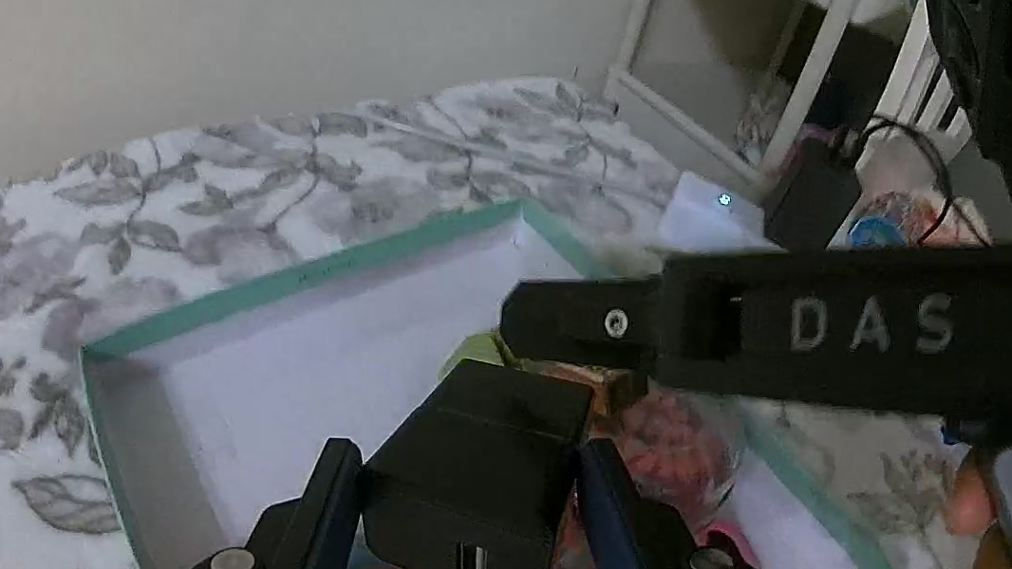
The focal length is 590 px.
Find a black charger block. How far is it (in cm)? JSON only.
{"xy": [469, 489], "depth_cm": 10.6}
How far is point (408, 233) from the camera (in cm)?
27.0
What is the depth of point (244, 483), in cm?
19.7
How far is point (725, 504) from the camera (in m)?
0.222
